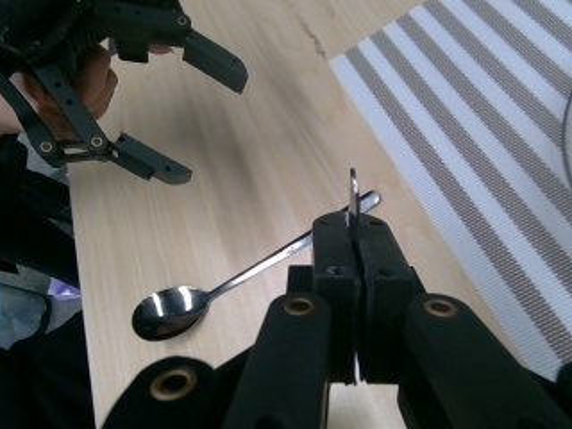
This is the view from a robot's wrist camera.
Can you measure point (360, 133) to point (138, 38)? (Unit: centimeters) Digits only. 15.0
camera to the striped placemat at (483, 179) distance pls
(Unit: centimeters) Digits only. 22.5
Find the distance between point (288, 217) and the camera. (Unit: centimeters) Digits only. 27.0
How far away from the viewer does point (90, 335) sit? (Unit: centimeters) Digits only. 30.3
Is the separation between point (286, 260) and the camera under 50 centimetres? Yes
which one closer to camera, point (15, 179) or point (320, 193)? point (320, 193)
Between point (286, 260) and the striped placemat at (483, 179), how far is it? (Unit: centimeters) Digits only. 13.2
